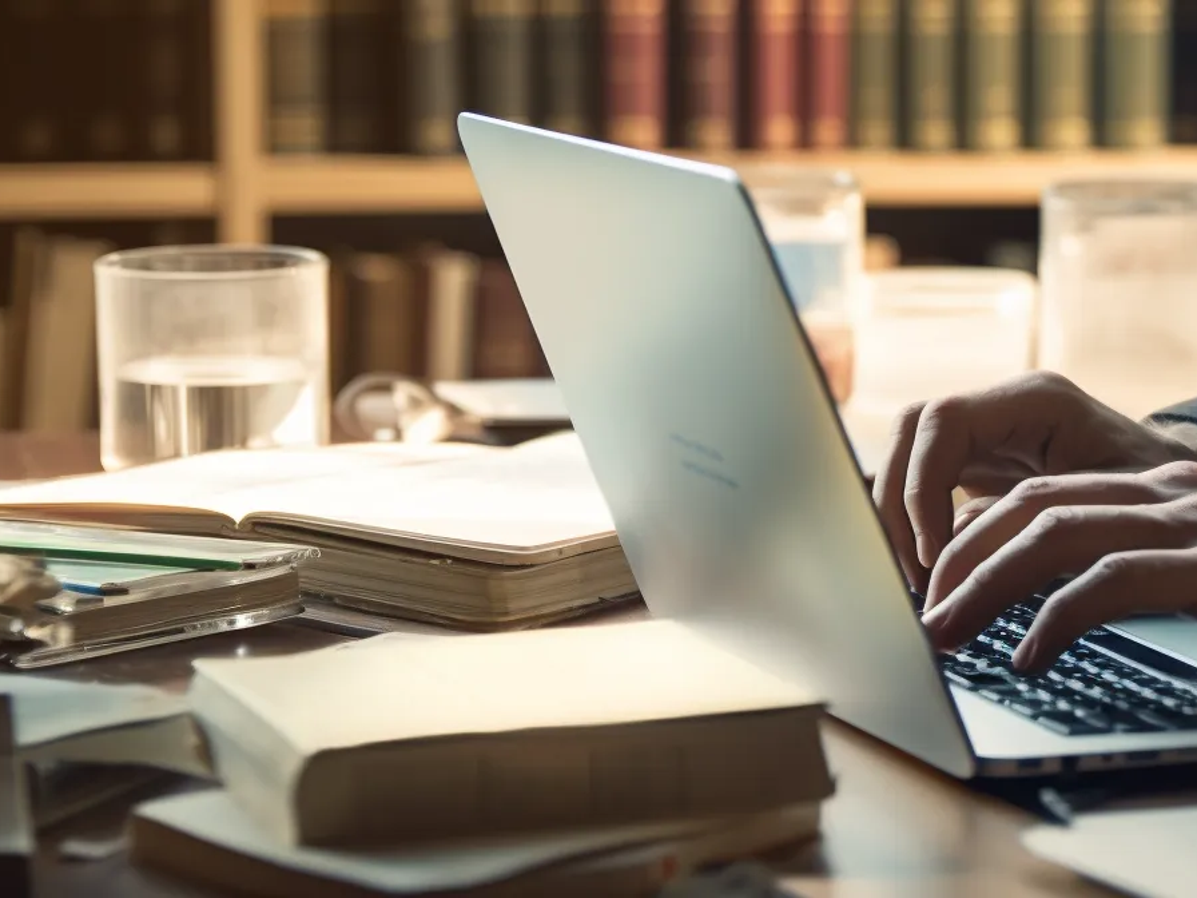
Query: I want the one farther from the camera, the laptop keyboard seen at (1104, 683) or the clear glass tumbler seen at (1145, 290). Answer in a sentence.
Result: In terms of distance to the camera, between the laptop keyboard seen at (1104, 683) and the clear glass tumbler seen at (1145, 290) the larger belongs to the clear glass tumbler.
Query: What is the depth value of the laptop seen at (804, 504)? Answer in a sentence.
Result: The camera depth at the laptop seen at (804, 504) is 103.1 cm.
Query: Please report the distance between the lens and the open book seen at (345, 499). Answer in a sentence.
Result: The open book seen at (345, 499) sits 133.0 cm from the camera.
